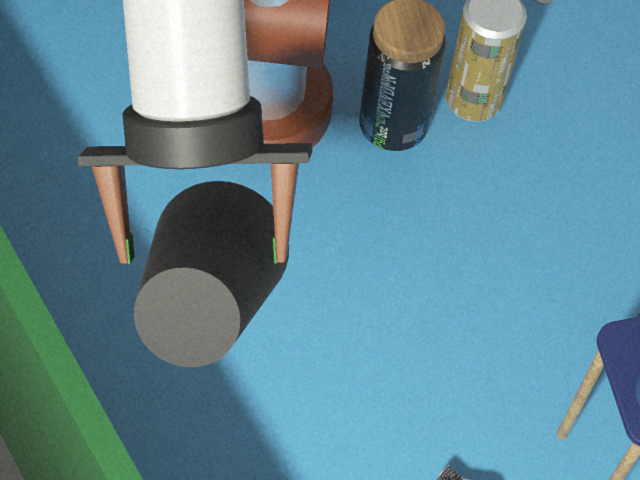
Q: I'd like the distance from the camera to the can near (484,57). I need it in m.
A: The can near (484,57) sits about 1.26 m away.
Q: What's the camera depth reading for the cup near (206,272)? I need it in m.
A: Its depth is about 0.81 m.
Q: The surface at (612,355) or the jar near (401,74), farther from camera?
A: The jar near (401,74) is farther.
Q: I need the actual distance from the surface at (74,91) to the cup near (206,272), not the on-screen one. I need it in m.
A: Roughly 0.59 m.
